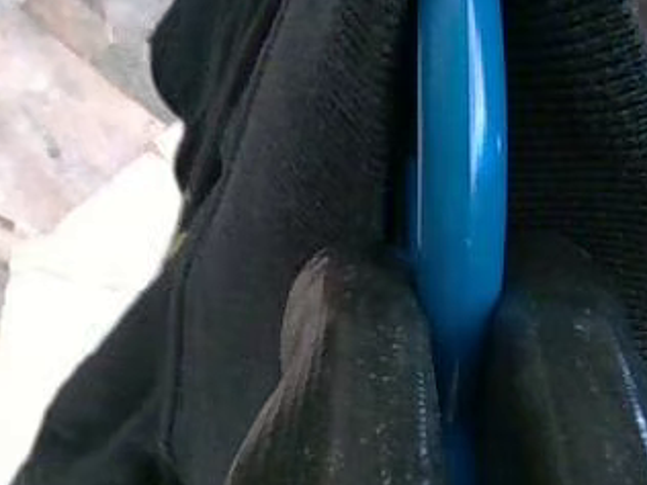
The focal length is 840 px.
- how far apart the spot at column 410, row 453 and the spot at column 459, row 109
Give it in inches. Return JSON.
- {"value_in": 1.3}
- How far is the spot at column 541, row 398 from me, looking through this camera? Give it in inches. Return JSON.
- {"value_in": 2.5}
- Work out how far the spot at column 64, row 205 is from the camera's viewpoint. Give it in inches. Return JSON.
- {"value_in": 41.0}
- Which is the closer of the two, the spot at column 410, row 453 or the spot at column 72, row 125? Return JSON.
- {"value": "spot at column 410, row 453"}
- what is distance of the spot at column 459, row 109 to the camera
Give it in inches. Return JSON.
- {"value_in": 3.1}
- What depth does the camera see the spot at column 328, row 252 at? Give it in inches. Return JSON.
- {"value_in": 3.5}
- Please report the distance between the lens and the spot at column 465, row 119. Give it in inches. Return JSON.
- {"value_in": 3.1}
